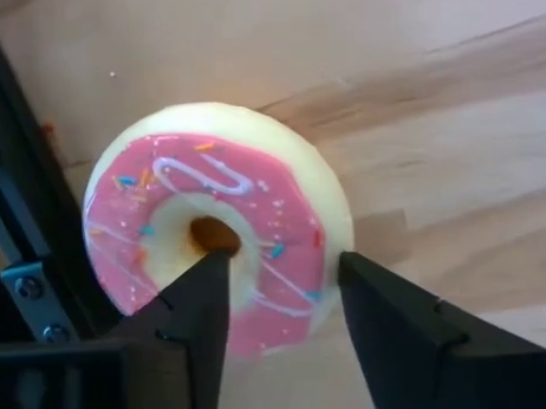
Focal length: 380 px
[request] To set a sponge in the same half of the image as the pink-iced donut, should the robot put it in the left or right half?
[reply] left
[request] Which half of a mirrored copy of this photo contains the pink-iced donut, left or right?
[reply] right
